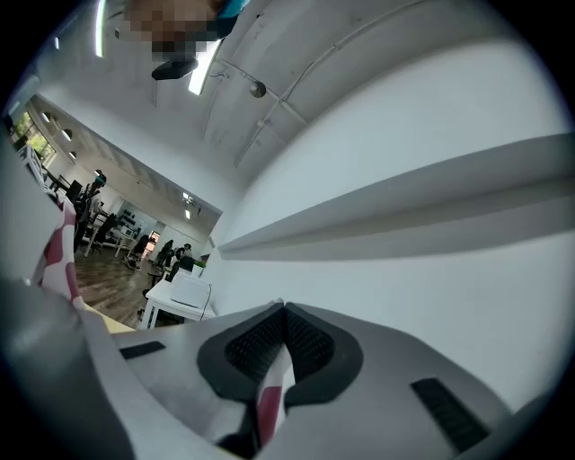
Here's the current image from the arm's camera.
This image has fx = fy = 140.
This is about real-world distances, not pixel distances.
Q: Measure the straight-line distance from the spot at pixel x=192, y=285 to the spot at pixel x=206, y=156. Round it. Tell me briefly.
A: roughly 243 cm
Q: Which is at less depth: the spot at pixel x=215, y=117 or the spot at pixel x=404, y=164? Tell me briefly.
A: Should be the spot at pixel x=404, y=164.
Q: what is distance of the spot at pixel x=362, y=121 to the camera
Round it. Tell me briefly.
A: Close to 54 cm.
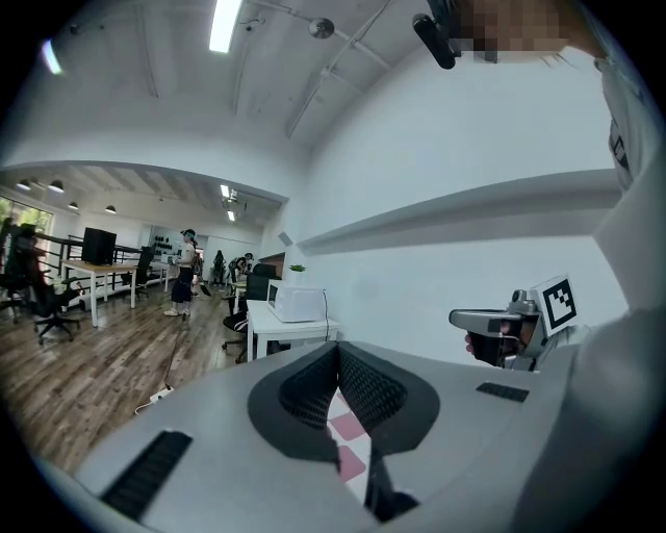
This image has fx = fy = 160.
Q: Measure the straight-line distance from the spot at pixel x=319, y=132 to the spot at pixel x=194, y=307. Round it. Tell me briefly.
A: roughly 408 cm
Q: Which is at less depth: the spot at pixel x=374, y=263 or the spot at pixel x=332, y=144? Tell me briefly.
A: Should be the spot at pixel x=374, y=263.
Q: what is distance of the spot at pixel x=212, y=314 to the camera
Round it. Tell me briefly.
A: Close to 261 cm.
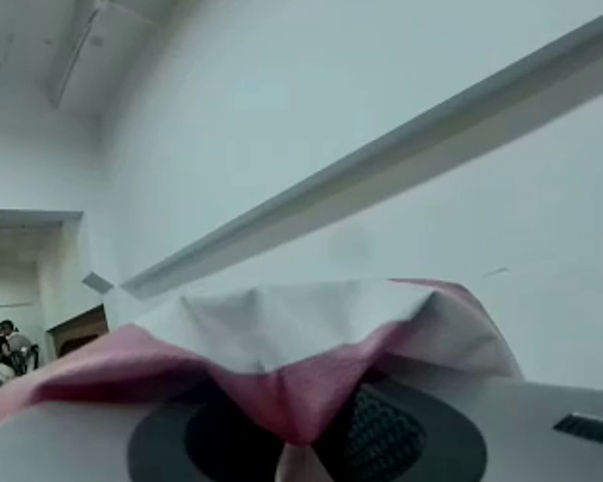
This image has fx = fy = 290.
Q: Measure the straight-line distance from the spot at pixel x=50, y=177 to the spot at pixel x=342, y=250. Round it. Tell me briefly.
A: roughly 229 cm
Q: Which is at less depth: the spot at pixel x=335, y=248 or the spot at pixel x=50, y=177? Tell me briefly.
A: Should be the spot at pixel x=335, y=248.
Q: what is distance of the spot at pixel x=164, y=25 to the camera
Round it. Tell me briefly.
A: Close to 153 cm.
